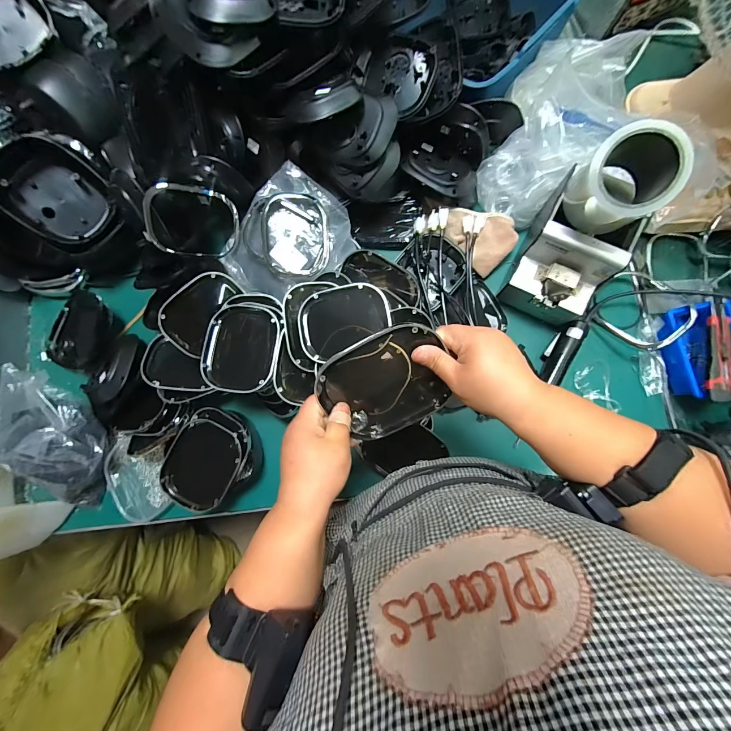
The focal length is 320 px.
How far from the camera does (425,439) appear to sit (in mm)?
522

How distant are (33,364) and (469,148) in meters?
0.949

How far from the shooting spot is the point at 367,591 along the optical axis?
0.218 m

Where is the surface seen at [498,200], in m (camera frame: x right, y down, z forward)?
(0.243, -0.302, 0.583)

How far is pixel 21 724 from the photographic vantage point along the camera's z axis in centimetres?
74.5

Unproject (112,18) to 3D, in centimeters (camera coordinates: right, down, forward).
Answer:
(-36.4, -49.9, 46.0)

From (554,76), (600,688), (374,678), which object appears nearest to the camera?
(600,688)

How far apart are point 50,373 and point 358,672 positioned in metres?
0.824

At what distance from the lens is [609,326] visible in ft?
1.837

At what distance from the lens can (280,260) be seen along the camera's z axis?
57.9 centimetres

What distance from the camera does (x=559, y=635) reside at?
156mm

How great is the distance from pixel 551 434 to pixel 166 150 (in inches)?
27.97

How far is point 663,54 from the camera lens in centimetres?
64.9

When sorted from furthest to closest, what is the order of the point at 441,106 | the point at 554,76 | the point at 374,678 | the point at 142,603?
the point at 142,603 > the point at 441,106 > the point at 554,76 > the point at 374,678

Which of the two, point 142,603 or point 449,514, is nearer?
point 449,514

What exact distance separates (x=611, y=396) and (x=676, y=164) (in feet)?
1.143

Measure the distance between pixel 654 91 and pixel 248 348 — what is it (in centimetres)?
86.2

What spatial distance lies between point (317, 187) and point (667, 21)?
0.758 m

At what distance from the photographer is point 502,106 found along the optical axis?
1.723ft

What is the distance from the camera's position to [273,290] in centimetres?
60.7

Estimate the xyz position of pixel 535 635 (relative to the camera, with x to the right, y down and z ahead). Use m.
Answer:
(0.085, 0.134, 0.159)

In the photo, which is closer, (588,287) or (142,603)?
(588,287)

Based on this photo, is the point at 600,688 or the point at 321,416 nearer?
the point at 600,688
